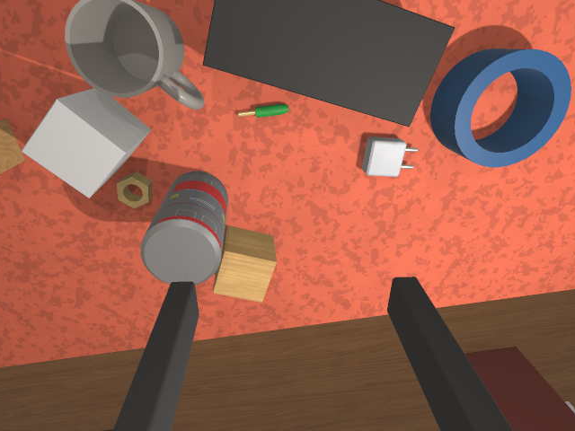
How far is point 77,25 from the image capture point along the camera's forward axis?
232 mm

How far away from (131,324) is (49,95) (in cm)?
30.0

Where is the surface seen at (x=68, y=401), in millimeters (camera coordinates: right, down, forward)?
(-906, 771, 1368)

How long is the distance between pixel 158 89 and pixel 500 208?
416mm

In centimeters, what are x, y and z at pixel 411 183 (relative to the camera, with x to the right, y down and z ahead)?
(14.1, -3.7, 40.6)

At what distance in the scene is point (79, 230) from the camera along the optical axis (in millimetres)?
388

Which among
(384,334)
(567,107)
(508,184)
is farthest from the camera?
(384,334)

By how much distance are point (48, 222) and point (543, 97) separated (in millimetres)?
531

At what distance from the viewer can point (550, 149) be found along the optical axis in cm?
40.5

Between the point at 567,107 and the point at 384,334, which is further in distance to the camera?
the point at 384,334

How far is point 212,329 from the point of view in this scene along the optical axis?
1.561 feet

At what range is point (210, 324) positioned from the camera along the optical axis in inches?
18.57

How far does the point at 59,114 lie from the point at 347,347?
1338 mm

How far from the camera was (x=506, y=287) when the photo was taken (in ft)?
1.620

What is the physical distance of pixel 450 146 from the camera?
14.28 inches

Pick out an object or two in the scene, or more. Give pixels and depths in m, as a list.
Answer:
- block (85,139): 0.262 m
- box (331,51): 0.262 m
- plug (267,110): 0.341 m
- can (187,230): 0.266 m
- nut (133,197): 0.368 m
- charger (385,156): 0.365 m

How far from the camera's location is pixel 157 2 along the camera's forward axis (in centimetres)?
29.8
